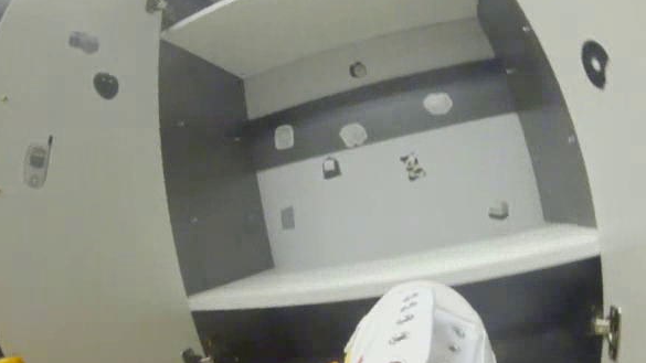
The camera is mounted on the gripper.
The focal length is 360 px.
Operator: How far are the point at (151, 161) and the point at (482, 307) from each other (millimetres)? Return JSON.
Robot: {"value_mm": 536}
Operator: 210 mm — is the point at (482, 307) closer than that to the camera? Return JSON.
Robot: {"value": false}
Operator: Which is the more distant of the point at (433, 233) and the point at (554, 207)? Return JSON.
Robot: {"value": "point at (433, 233)"}
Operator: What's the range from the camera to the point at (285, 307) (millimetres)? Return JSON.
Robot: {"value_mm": 600}
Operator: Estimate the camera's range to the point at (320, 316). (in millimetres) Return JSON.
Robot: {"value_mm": 583}
